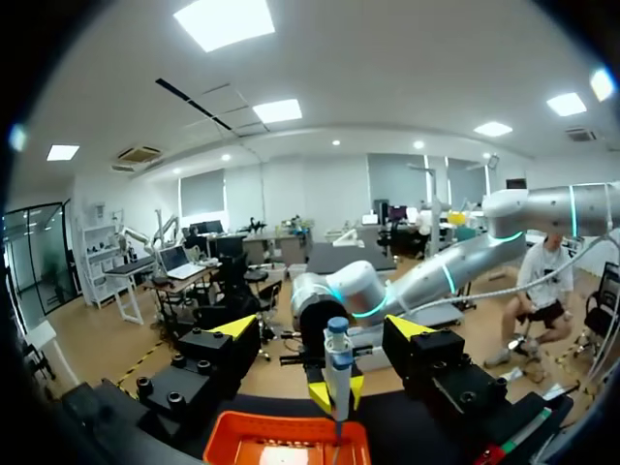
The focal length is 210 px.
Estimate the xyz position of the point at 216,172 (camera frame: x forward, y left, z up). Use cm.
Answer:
(486.4, 280.9, 189.1)

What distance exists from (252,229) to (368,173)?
10.067ft

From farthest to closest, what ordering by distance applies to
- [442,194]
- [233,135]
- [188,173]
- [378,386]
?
[442,194] > [188,173] > [233,135] > [378,386]

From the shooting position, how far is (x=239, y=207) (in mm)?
4978

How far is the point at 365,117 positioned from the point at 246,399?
11.503 ft

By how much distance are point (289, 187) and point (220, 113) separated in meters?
2.767

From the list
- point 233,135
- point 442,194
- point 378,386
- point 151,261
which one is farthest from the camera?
point 442,194

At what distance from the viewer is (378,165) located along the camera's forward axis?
4.806 meters

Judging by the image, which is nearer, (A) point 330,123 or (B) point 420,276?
(B) point 420,276

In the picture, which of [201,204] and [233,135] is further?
[201,204]

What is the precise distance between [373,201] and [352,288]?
15.770 ft

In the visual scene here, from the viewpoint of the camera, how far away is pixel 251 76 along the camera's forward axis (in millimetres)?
1450

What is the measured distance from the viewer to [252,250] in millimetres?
3704

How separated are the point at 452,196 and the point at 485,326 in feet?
14.726

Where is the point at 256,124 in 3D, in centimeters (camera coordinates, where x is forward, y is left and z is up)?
(274.8, 100.3, 186.0)

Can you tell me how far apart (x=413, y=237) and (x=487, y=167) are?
3.641 meters

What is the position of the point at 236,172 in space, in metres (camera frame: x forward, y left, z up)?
(4.842, 2.164, 1.813)

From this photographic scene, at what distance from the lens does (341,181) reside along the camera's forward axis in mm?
4809

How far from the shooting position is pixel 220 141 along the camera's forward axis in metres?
3.098

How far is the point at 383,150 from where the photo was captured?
176.27 inches

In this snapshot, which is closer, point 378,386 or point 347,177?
point 378,386

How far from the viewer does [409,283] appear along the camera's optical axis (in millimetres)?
427

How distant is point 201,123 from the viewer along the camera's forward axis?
2217mm
